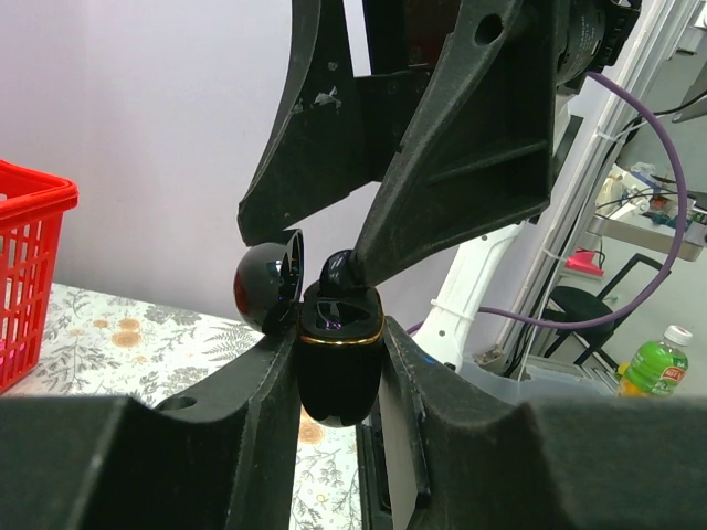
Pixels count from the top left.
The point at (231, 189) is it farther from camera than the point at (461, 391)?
Yes
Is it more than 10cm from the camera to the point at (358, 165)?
Yes
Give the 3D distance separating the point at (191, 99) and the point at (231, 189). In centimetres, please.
14.6
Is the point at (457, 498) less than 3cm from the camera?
No
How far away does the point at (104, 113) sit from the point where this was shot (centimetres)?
65.9
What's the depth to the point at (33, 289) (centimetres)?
47.6
